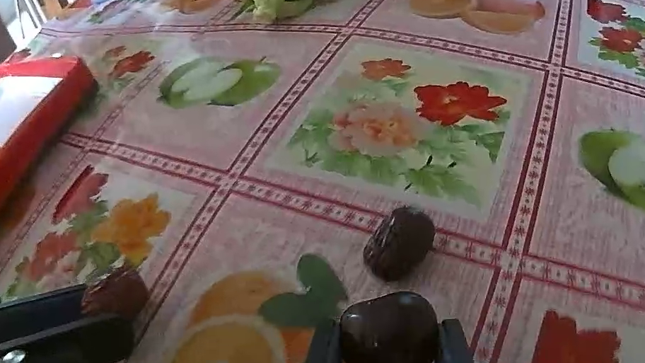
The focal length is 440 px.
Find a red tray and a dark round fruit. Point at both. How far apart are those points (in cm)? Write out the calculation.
Red tray: pixel (19, 105), depth ~ 26.8 cm
Dark round fruit: pixel (400, 242), depth ~ 13.8 cm
Gap across the image ~ 33.8 cm
Depth gap = 26.8 - 13.8 = 13.0 cm
Total distance = sqrt(gap across the image**2 + depth gap**2) = sqrt(33.8**2 + 13.0**2) = 36.2 cm
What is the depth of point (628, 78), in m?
0.20
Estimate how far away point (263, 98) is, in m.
0.21
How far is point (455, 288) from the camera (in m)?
0.14
